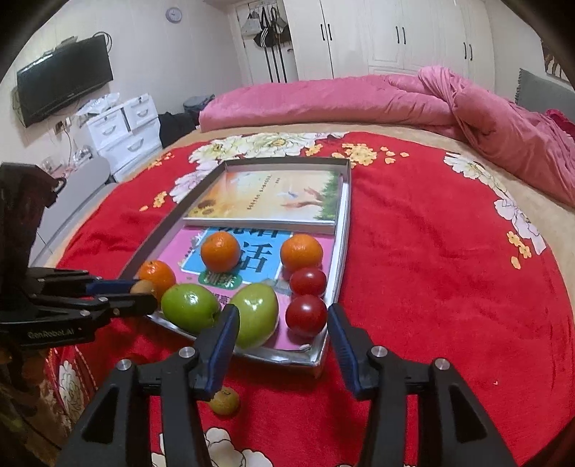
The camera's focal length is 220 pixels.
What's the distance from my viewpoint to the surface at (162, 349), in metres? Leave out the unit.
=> 0.16
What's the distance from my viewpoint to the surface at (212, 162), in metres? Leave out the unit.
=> 0.44
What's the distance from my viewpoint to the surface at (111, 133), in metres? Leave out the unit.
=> 0.96
